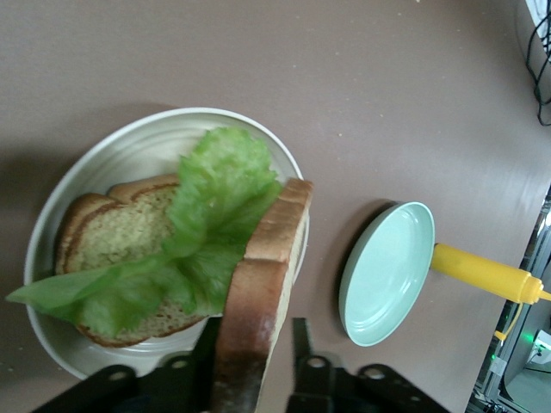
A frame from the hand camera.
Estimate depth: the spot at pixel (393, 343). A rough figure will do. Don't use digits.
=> Fifty-seven centimetres.
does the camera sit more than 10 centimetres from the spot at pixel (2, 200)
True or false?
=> True.
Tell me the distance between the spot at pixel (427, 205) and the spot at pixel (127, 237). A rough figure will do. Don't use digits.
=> Forty-four centimetres.
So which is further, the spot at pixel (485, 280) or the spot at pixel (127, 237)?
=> The spot at pixel (485, 280).
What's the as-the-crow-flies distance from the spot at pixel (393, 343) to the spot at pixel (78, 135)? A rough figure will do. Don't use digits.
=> Fifty-six centimetres.
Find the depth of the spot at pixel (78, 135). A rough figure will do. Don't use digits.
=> Nineteen centimetres.
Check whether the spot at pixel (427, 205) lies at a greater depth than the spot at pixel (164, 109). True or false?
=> True.
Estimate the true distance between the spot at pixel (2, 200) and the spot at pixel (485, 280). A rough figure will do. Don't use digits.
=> Fifty-six centimetres.
